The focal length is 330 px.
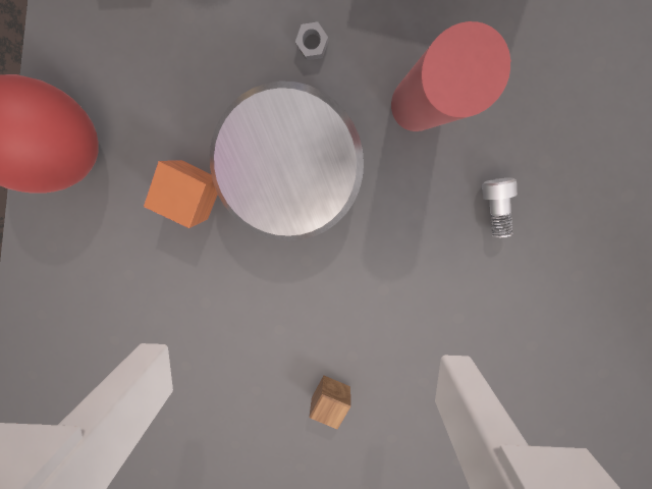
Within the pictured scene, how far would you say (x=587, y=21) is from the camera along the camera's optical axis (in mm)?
182

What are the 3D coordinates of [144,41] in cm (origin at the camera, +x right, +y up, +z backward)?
(-10.8, 12.1, -19.6)

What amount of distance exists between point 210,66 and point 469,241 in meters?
0.196

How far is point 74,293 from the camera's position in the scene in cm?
24.3

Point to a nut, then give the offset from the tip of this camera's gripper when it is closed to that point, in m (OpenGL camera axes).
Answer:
(307, 32), offset (-0.001, 0.171, -0.051)

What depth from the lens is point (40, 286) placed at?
24.3 cm

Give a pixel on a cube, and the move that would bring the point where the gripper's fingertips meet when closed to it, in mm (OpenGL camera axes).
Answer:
(330,402), offset (12, -59, -97)

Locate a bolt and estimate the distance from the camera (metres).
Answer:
(500, 204), 0.196 metres

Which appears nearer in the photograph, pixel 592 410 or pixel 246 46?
pixel 246 46

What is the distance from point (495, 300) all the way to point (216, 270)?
196 millimetres

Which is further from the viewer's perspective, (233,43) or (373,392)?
(373,392)

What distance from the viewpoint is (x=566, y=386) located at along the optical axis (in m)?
0.243

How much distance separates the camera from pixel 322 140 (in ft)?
0.564

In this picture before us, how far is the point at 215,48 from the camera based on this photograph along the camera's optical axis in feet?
0.639

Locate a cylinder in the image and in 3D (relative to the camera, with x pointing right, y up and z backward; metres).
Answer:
(453, 77), at (0.047, 0.061, -0.121)

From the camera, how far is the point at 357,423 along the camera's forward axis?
0.856 feet

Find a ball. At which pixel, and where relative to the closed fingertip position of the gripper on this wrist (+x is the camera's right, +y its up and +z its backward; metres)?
(43,137), offset (-0.132, 0.105, -0.031)

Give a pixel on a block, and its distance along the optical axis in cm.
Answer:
(181, 193), 18.9 cm

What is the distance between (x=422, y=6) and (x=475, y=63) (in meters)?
0.093

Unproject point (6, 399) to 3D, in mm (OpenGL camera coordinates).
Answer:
(-264, -129, -272)

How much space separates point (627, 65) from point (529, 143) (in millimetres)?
63

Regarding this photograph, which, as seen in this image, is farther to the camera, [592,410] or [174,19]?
[592,410]

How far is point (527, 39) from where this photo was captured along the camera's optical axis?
186mm
